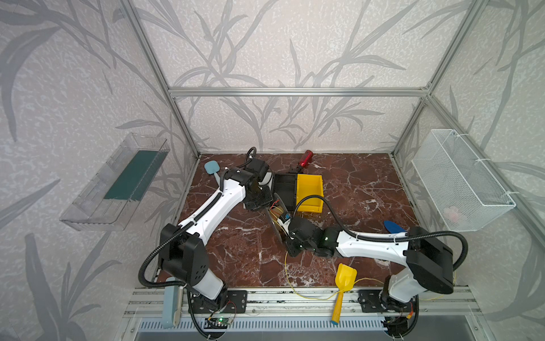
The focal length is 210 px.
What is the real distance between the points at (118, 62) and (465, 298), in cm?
148.3
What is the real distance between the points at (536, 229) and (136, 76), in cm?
135.5
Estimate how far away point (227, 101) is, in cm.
101.9
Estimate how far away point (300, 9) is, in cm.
74.5
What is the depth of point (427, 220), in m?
1.009
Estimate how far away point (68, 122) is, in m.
0.547
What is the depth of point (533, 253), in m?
0.586
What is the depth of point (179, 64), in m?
0.888
